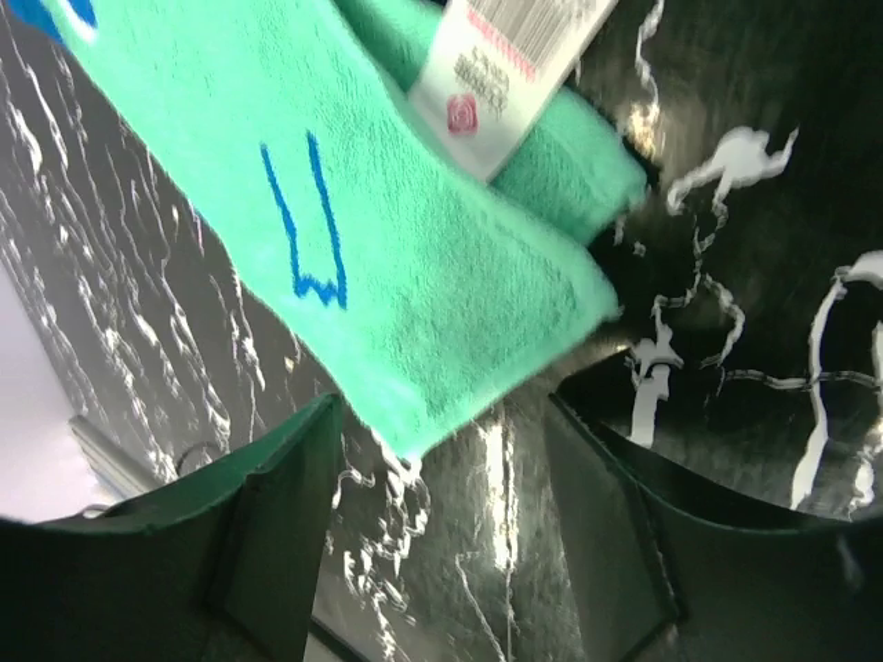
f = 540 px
Which direction and how far sideways to align the fingertips with the white label? 1.4 cm to the right
how far forward must the claw go to be level with the towel near <428, 288> 2.9 cm
Is my end effector aligned on the towel near <428, 288> inside 2.8 cm? (Y/N) Y
Depth of the white label from the viewer? 11.6 cm
